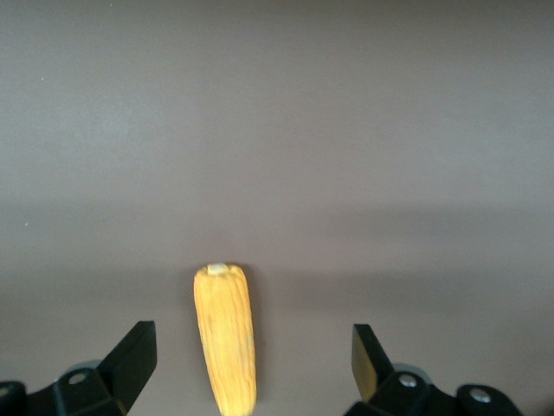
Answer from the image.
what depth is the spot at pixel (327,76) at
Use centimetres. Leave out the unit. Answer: 31.8
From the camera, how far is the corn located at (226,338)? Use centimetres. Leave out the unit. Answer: 30.8
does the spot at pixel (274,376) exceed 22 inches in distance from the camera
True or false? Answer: False
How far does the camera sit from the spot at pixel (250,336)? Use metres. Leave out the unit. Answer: 0.323
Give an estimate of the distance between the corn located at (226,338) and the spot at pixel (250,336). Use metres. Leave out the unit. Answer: 0.026
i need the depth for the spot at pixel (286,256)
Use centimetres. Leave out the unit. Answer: 34.2
